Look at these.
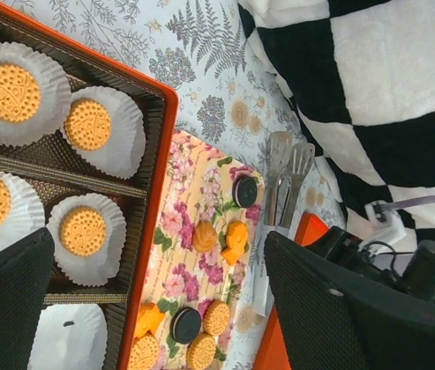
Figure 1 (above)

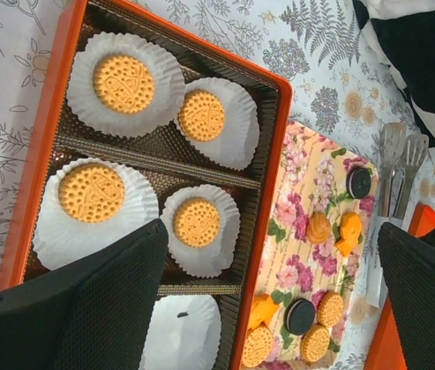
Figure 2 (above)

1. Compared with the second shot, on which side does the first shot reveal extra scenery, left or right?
right
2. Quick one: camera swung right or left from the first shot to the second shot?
left
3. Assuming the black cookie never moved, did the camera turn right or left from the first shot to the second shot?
left
